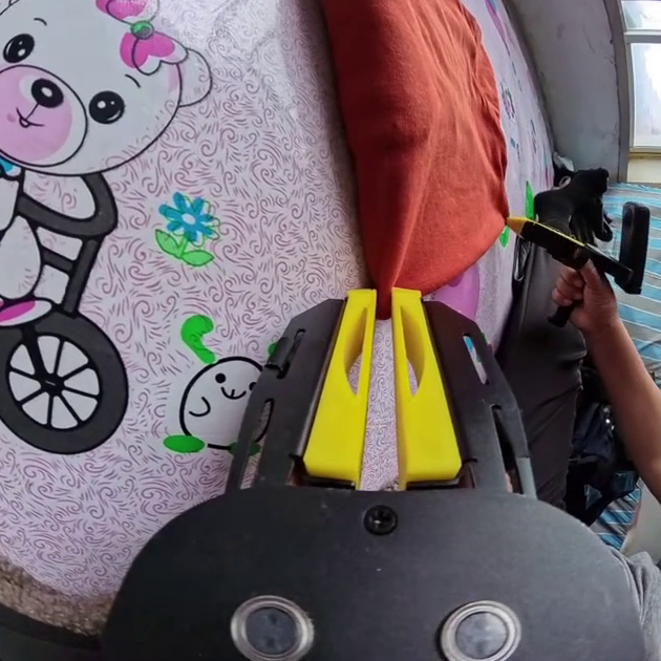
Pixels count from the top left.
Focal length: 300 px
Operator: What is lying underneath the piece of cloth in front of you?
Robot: The orange-red cloth is lying on a pale pink sheet printed with cartoons.
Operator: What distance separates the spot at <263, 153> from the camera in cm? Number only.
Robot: 11.9
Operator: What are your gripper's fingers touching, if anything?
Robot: The edge of an orange-red cloth
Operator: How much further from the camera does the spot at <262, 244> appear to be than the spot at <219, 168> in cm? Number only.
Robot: 2.1
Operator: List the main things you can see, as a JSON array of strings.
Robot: ["orange-red cloth", "cartoon-print sheet", "black gripper with yellow fingers", "second black and yellow gripper device", "person's hand and arm", "window"]
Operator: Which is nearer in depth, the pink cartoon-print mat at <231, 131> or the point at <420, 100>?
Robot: pink cartoon-print mat
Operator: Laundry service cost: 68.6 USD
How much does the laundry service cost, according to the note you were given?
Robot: 68.6 USD
